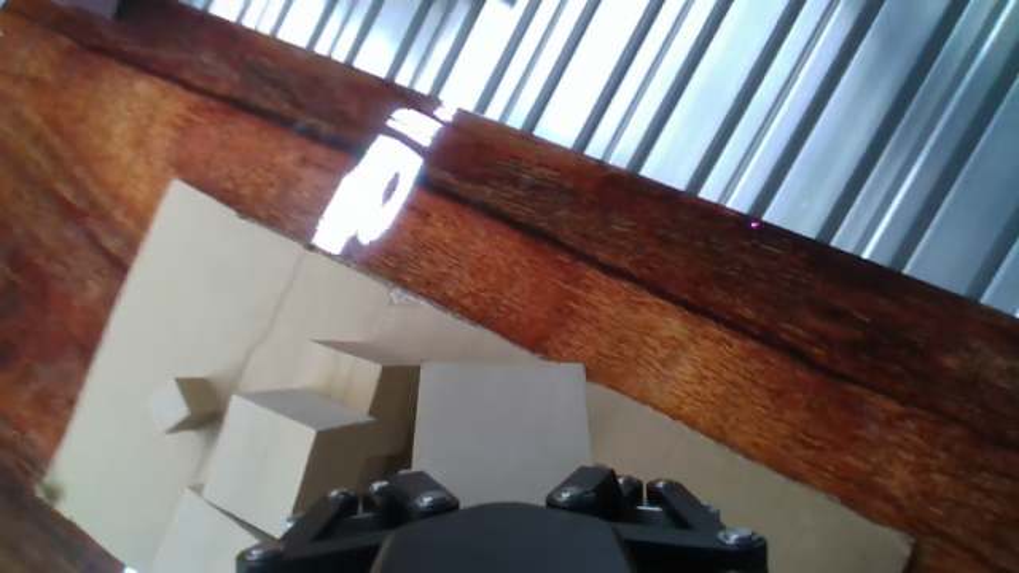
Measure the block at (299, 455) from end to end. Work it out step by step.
Physical size ≈ 7.8 cm
Opposite edges: (267, 530), (324, 398)
Size in pixels = sqrt((324 - 267)^2 + (530 - 398)^2) = 144 px
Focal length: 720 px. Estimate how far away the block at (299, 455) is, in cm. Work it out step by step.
Distance from the camera = focal length * physical size / size in pixels = 720 * 7.8 / 144 = 39.0 cm
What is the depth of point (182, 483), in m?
0.55
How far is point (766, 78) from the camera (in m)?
0.44
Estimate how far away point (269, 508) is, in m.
0.38
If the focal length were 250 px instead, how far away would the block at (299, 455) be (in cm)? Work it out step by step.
Distance from the camera = focal length * physical size / size in pixels = 250 * 7.8 / 144 = 13.5 cm
